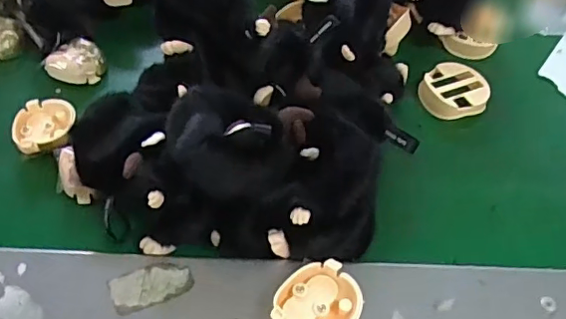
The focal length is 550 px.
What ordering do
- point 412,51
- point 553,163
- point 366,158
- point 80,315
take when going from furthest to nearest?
point 412,51 > point 553,163 > point 366,158 > point 80,315

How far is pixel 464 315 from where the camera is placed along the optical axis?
1.109 feet

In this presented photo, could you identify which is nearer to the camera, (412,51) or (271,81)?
(271,81)

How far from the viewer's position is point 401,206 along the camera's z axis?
41.1 cm

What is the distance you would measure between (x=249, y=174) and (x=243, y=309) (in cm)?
8.1

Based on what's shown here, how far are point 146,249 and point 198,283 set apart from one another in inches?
2.05

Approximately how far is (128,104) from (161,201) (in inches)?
3.71

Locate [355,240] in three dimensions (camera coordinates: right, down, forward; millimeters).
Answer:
(47, 53, 358)

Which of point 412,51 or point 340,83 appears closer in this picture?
point 340,83

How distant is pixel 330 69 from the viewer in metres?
0.416

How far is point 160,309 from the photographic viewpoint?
0.330m

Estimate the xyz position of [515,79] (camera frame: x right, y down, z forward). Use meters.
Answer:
(0.214, -0.074, 0.508)

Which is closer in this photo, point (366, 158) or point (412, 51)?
point (366, 158)

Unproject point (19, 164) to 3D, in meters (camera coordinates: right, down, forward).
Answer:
(-0.202, 0.004, 0.424)

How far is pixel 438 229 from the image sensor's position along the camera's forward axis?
404 mm

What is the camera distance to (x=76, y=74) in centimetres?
47.0

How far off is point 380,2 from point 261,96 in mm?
126

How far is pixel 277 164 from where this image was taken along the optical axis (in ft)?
1.182

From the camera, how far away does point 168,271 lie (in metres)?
0.346

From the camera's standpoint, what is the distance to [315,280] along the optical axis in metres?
0.331

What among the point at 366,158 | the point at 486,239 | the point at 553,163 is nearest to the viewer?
the point at 366,158

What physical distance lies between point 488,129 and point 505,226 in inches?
3.72

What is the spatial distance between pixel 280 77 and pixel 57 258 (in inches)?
7.81
